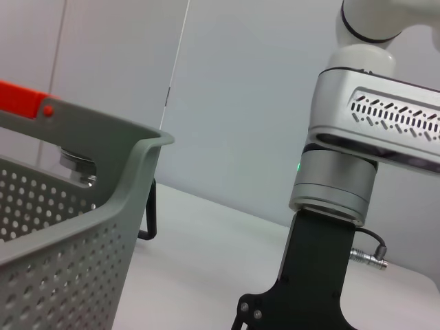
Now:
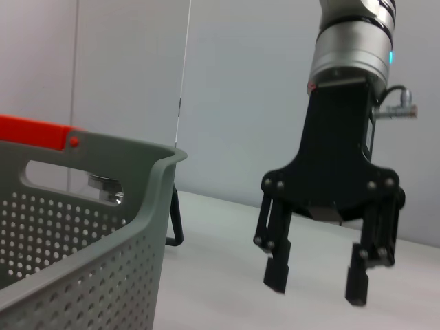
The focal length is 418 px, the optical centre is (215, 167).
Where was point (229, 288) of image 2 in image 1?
[199, 291]
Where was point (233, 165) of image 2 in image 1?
[216, 163]
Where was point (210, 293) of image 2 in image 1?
[178, 295]
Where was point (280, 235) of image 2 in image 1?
moved
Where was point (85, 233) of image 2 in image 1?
[48, 214]
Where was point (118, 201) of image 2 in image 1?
[90, 184]
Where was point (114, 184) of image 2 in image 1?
[88, 166]
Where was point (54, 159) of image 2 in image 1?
[23, 127]
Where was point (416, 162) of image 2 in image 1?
[401, 183]
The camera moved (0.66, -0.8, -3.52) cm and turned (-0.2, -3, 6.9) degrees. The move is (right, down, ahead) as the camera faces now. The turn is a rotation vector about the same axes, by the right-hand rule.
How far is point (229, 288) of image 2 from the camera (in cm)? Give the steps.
Match in image 1: (199, 291)
Lens distortion: small
With the camera's turn undone = (199, 291) rotated by (0.2, 3, -6.9) degrees = (236, 289)
Shift in x = 236 − 229 = 7 px, too small to triangulate
Estimated depth ≈ 52.4 cm
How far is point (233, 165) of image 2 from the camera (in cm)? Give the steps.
Match in image 1: (216, 163)
Lens distortion: small
With the camera's turn undone = (216, 163) rotated by (0.2, 3, -6.9) degrees = (237, 160)
Shift in y = 160 − 165 = -5 px, too small to triangulate
Estimated depth ≈ 92.0 cm
